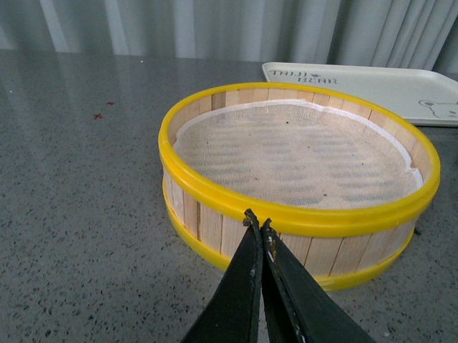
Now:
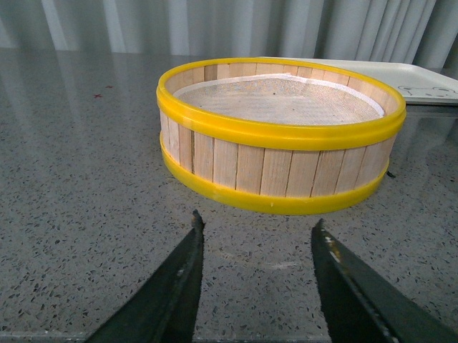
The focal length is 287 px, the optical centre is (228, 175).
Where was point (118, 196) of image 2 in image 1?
[117, 264]
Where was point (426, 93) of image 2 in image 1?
[449, 110]
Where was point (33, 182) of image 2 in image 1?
[25, 242]
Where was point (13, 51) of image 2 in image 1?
[12, 52]
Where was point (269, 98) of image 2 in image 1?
[282, 130]
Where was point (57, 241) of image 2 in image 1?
[47, 333]
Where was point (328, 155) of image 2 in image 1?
[353, 239]
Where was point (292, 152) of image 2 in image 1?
[311, 238]
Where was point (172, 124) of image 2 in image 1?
[176, 186]
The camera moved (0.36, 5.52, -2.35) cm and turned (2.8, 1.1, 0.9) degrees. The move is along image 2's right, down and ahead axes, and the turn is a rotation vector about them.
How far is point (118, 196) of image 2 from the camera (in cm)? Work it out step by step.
Same point in image 1: (117, 264)
Lens distortion: small
Without the rotation = (117, 264) rotated by (-2.8, -1.1, -0.9) degrees = (110, 282)
Disparity in y = 282 - 196 = 86 px
Pixels from centre = 282 - 175 = 107 px
Depth = (focal length * move down - pixels from centre * move ahead) / disparity = (287 * 5.52 - 107 * (-2.35)) / 86 = (1584.24 - (-251.45)) / 86 = 1835.69 / 86 = 21.3 cm
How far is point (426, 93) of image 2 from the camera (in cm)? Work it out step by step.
Same point in image 1: (449, 110)
Lens distortion: small
Without the rotation = (449, 110) rotated by (-2.8, -1.1, -0.9) degrees = (437, 122)
Disparity in y = 122 - 93 = 29 px
Pixels from centre = 122 - 175 = -53 px
Depth = (focal length * move down - pixels from centre * move ahead) / disparity = (287 * 5.52 - (-53) * (-2.35)) / 29 = (1584.24 - 124.55) / 29 = 1459.69 / 29 = 50.3 cm
